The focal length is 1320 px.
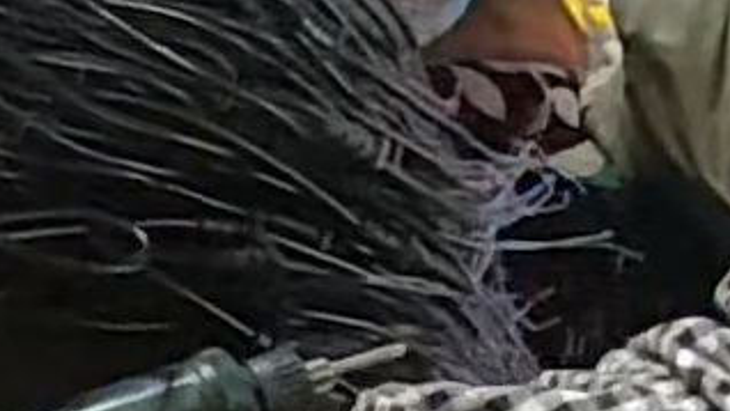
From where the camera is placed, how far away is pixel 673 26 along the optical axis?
1572mm

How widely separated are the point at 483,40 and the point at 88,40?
98.6cm

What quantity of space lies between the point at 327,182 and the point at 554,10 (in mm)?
1058

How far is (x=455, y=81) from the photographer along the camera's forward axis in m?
1.44

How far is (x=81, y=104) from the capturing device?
0.49 meters

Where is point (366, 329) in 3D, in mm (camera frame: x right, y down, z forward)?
(0, 53, 564)

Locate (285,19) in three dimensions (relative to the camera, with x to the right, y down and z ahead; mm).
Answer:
(-36, -85, 607)

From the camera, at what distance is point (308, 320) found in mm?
549

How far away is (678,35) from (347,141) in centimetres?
108.0

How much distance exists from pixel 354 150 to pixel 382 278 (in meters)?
0.06

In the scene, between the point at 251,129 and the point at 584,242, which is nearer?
the point at 251,129

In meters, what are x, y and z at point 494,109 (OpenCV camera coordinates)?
(0.133, -0.101, 1.425)

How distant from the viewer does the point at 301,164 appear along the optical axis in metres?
0.55

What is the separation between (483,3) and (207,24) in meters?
1.01

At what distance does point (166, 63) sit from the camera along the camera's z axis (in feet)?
1.70

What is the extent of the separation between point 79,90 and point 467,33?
1007 millimetres

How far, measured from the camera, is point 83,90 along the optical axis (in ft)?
1.62

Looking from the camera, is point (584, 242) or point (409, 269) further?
point (584, 242)

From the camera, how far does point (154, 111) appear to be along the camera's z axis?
506 mm

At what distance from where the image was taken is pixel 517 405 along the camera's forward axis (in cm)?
31.8
